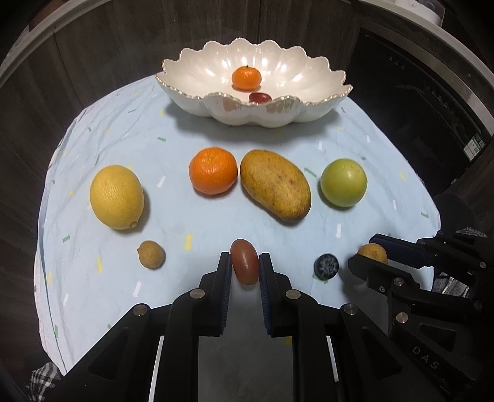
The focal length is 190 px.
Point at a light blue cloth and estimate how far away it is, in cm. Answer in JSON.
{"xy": [92, 278], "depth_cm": 13.0}
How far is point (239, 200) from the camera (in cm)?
17.7
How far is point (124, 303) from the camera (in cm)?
12.5
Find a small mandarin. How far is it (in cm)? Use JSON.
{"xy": [246, 77], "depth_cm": 23.7}
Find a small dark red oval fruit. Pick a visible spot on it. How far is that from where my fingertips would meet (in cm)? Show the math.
Where the fingertips would meet: at (244, 259), depth ~ 13.1 cm
Small dark red oval fruit: at (244, 260), depth ~ 11.3 cm
Ahead = object depth - fingertip depth = 11.3 - 13.1 = -1.8 cm
Right of the fingertips ~ 0.0 cm
Down from the fingertips ~ -0.4 cm
Total distance = sqrt(ahead**2 + right**2 + down**2) = sqrt((-1.8)**2 + 0.0**2 + (-0.4)**2) = 1.8 cm
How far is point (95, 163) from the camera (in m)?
0.193
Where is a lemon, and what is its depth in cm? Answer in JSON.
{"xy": [117, 197], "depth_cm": 12.7}
